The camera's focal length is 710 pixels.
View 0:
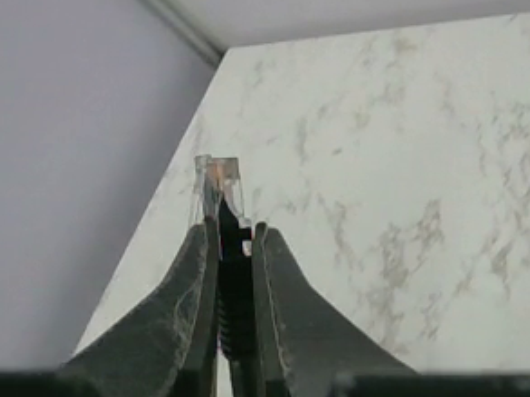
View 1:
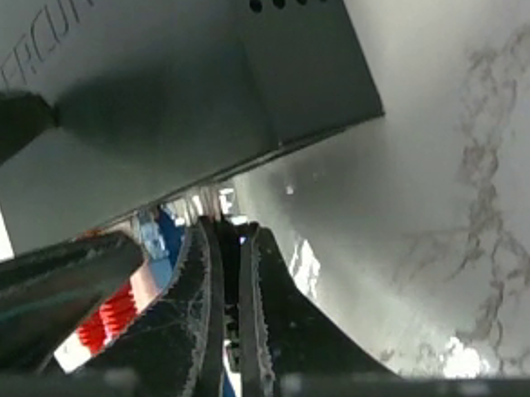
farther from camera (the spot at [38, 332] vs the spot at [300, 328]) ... the spot at [38, 332]
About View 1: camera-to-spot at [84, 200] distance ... 18 cm
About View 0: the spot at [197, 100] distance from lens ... 107 cm
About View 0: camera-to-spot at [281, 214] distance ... 79 cm
